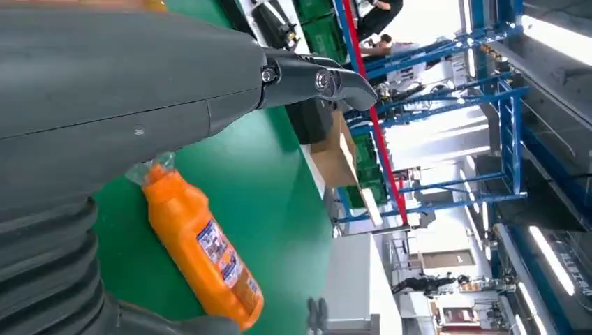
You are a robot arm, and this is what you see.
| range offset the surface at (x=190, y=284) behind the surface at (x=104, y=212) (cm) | 7.8 |
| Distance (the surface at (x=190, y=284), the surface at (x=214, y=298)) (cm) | 3.8 |
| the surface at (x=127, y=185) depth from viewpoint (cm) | 37.0 |
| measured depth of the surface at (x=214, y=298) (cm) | 41.4 |
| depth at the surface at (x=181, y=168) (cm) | 45.9 |
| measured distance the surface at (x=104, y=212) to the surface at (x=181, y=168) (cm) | 13.9 |
